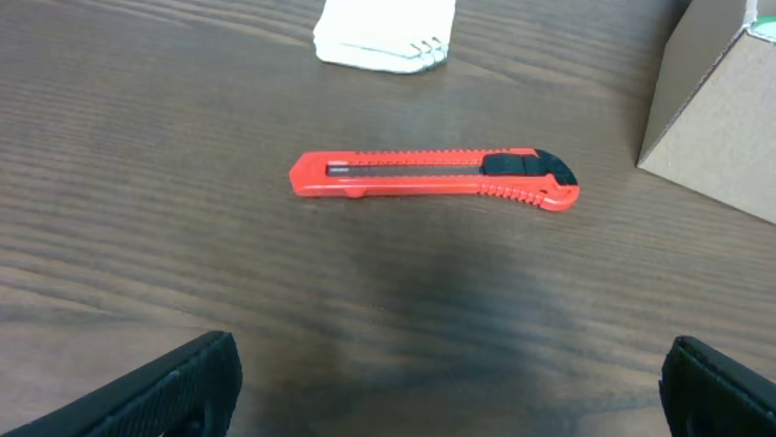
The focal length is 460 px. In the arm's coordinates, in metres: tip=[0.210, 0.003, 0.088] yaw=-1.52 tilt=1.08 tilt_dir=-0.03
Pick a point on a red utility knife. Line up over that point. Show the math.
Red utility knife: at (525, 176)
Where the gripper would land: (411, 433)
Error right in the picture ≈ 0.052 m
Error up in the picture ≈ 0.121 m
Picture right, in the arm's axes = (cos(yaw), sin(yaw)) = (cos(-1.52), sin(-1.52)) = (0.051, -0.999)
Picture up, in the arm's axes = (-sin(yaw), cos(yaw)) = (0.999, 0.051)
Move = error right × picture right + error up × picture up = 0.052 × (0.051, -0.999) + 0.121 × (0.999, 0.051) = (0.124, -0.046) m
New position = tip + move = (0.210, 0.003) + (0.124, -0.046) = (0.334, -0.043) m
Length of the move = √(0.124² + (-0.046)²) = 0.132 m
Already lined up (within 0.02 m)? 0.132 ≥ 0.02, so no
